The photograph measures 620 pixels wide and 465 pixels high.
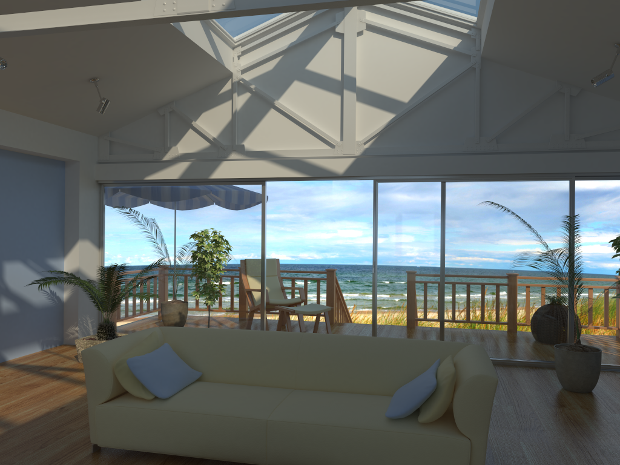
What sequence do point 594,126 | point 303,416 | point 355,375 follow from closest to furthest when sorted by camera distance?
point 303,416, point 355,375, point 594,126

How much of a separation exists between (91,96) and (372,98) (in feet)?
9.91

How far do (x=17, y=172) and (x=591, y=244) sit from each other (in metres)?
6.07

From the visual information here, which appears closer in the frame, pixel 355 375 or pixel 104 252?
pixel 355 375

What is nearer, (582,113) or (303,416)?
(303,416)

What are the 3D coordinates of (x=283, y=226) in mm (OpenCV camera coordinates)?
(-636, -150, 12678)

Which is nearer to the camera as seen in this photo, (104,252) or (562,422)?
(562,422)

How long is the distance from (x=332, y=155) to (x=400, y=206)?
0.94 metres

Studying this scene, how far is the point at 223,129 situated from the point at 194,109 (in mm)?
457

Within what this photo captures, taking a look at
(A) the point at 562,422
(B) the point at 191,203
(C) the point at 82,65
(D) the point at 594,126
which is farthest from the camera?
(B) the point at 191,203

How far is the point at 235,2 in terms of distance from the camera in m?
2.13

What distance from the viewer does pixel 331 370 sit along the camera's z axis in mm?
3540

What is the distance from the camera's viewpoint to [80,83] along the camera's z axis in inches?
210

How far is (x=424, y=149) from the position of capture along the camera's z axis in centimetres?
583

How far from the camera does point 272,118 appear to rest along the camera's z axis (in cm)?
628

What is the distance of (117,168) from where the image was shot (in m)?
6.64

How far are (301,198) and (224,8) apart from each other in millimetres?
10562

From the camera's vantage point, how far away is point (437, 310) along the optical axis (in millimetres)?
5810

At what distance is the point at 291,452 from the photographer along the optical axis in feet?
9.59

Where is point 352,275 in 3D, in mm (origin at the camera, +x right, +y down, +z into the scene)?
(1005, 1005, 12639)

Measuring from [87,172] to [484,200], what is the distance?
467 cm

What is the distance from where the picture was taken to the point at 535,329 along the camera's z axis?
5.58 m

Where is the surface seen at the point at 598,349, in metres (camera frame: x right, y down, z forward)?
(2.55, 1.03, 4.75)
